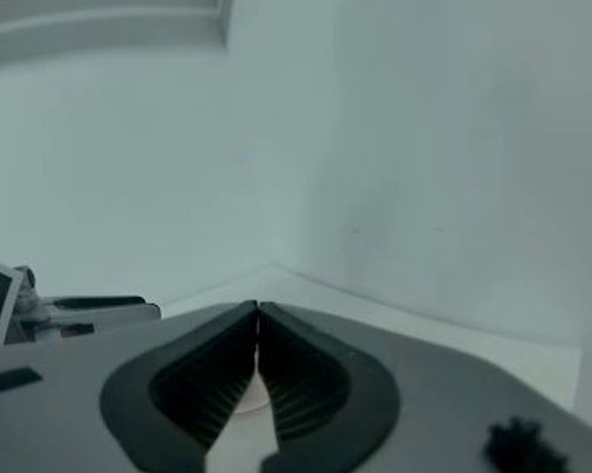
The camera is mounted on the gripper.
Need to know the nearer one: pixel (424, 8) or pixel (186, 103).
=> Pixel (424, 8)
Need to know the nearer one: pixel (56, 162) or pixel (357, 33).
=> Pixel (357, 33)
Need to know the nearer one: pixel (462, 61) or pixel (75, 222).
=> Pixel (462, 61)
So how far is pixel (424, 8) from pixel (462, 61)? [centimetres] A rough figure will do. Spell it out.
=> Ten centimetres
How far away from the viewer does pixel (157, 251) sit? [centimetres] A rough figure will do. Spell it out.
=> Sixty-five centimetres
